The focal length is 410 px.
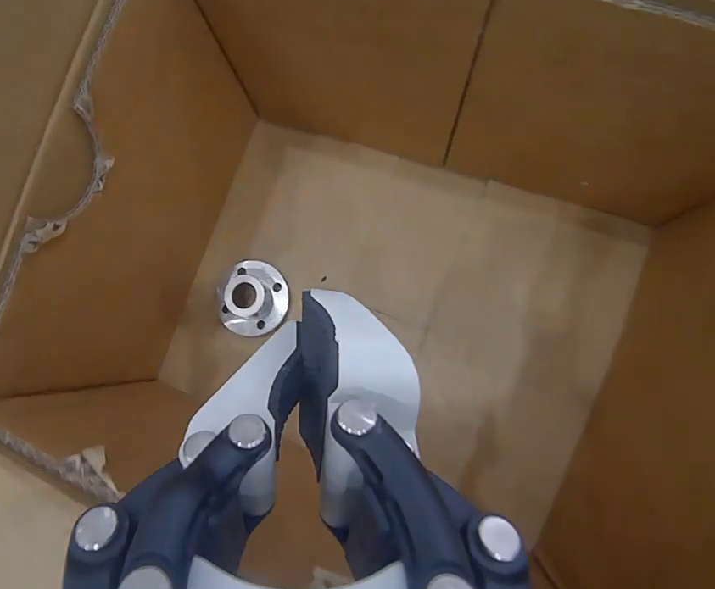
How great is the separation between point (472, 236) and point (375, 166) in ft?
0.281

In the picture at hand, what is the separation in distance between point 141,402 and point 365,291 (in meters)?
0.167

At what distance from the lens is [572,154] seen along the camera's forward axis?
23.7cm

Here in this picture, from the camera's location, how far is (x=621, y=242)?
281 mm

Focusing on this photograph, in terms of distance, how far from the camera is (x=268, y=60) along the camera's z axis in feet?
0.778

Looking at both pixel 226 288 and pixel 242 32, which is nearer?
pixel 242 32

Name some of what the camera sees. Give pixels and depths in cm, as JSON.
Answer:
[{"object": "cardboard box", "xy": [373, 103], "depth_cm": 24.9}]

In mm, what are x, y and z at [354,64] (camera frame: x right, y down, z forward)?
(-3, -120, 218)

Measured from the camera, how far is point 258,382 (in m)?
0.102

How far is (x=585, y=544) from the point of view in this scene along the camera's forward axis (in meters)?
0.217

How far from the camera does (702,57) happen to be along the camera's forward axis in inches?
5.97

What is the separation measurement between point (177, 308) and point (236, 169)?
4.52 inches

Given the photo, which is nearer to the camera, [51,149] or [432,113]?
[51,149]

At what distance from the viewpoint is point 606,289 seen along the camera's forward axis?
0.911 feet

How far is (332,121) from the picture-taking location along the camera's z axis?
286mm

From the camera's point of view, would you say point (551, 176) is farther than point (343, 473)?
Yes

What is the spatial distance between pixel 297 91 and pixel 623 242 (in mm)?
233

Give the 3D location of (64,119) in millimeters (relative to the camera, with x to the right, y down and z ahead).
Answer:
(-128, -77, 165)
